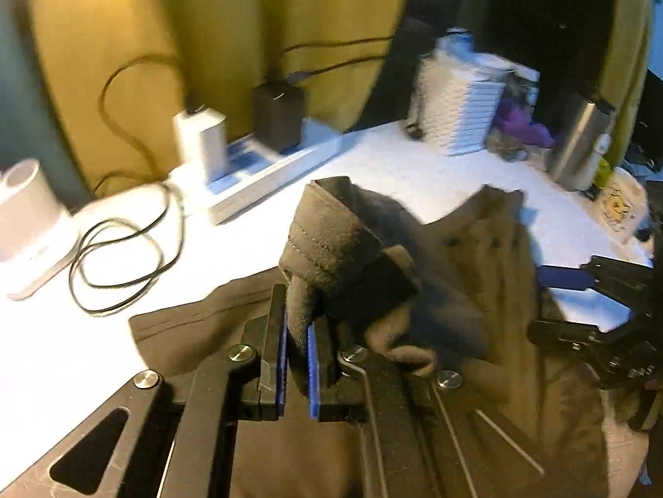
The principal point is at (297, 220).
### Suppose the camera sits at the origin with axes x right, y up, z backward. Where, in mm, is the white charger?
(-82, 62, -242)

### Estimate the camera-relative 3D coordinates of the black adapter. Units: mm. Axes: x right, y up, z backward.
(-19, 89, -279)

